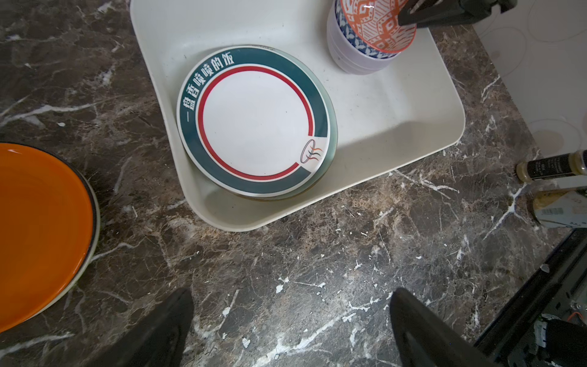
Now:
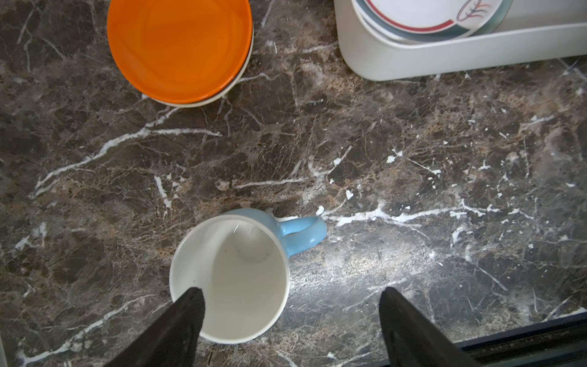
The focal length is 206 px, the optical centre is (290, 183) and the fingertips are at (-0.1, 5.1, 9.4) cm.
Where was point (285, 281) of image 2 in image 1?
out of view
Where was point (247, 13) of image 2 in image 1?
[82, 201]
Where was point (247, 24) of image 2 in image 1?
[85, 212]
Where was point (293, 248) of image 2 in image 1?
out of view
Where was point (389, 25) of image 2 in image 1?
[243, 180]
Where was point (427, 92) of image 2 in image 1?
[297, 216]
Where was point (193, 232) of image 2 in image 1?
out of view
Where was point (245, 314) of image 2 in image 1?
out of view
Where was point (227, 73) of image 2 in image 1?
[68, 268]
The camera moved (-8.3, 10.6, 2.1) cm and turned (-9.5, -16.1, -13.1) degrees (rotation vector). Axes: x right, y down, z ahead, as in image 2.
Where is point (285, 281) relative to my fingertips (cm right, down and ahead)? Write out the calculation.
In image 1: out of view, so can't triangulate
Depth by eye ≈ 14.3 cm
Right of the camera ≈ -0.3 cm
Down from the camera ≈ 6.4 cm
Offset = (right, down, depth) − fingertips = (-0.3, 6.4, 14.3) − (-0.1, 5.1, 9.4) = (-0.2, 1.3, 4.9) cm
Between the fingers? no
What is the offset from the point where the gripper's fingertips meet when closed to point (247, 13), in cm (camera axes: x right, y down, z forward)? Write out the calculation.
In image 1: (82, 201)
Lens distortion: small, but non-square pixels can throw off triangulation
Depth by eye ≈ 21.3 cm
Right of the camera ≈ -4.5 cm
Down from the camera ≈ -16.4 cm
Offset = (right, down, depth) − fingertips = (-4.5, -16.4, 21.3) − (-0.1, 5.1, 9.4) = (-4.4, -21.5, 11.9) cm
Between the fingers? no
